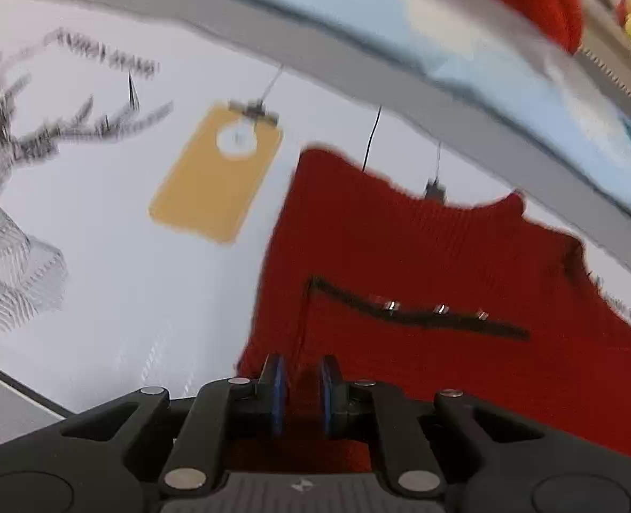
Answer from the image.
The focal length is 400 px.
Q: Say how far the printed sheet at (113,241) is from the red sweater at (450,295). I need it in centimetres. Number only.
A: 21.9
Q: Say how far the point at (178,249) is from the point at (547,43). I need it in centimetres. Number only.
A: 59.4
Q: Tell me the distance from the camera to the red sweater at (450,295). I need it in centimetres. Number only.
A: 25.6
Q: Which is the far one, the printed sheet at (113,241) or the point at (488,197)?
A: point at (488,197)
Q: I need the actual distance from the point at (62,249) to the point at (316,197), not the on-screen one. I need it in centimetres. Number only.
A: 16.4
Q: am i right that the point at (122,164) is further from camera than the point at (547,43)
A: no
Q: In this image, which is closer: the point at (51,75) or the point at (62,249)?
A: point at (62,249)
